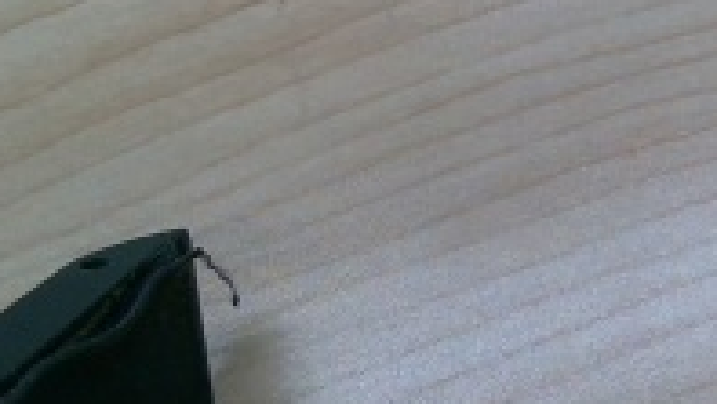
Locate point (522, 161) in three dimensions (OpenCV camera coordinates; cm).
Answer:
(2.3, -0.6, 10.8)

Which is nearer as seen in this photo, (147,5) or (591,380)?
(591,380)

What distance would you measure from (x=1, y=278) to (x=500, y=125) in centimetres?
7.0

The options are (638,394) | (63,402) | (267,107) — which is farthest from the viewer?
(267,107)

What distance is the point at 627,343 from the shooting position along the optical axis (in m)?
0.09

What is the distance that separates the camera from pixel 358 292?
0.340 feet

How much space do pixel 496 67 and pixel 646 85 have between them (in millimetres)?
22

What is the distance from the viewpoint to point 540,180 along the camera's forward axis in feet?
0.35

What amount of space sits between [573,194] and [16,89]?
8.3 cm

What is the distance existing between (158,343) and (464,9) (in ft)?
0.23

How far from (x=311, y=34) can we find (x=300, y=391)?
0.06m

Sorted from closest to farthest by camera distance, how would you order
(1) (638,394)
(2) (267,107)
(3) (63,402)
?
(3) (63,402) < (1) (638,394) < (2) (267,107)

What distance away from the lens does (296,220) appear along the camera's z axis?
0.11 metres

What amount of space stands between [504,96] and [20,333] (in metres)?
0.07

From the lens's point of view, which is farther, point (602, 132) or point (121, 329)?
point (602, 132)

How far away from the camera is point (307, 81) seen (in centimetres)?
12.1

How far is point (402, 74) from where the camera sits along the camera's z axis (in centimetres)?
11.8

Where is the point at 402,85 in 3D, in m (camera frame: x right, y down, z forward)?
(0.007, -0.017, 0.117)

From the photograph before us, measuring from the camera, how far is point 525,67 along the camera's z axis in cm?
11.5

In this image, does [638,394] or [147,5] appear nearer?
[638,394]

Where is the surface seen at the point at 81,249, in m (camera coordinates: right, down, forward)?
(-0.036, 0.007, 0.114)

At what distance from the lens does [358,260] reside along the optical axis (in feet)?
0.35

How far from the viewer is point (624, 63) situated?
112 mm
